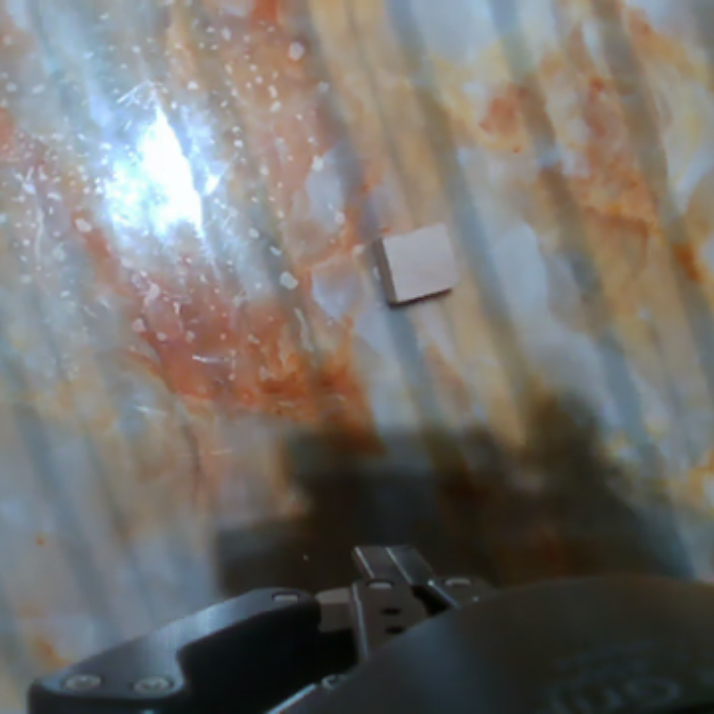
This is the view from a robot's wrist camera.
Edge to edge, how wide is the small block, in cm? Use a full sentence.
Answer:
Side to side, the width of the small block is about 3.1 centimetres.
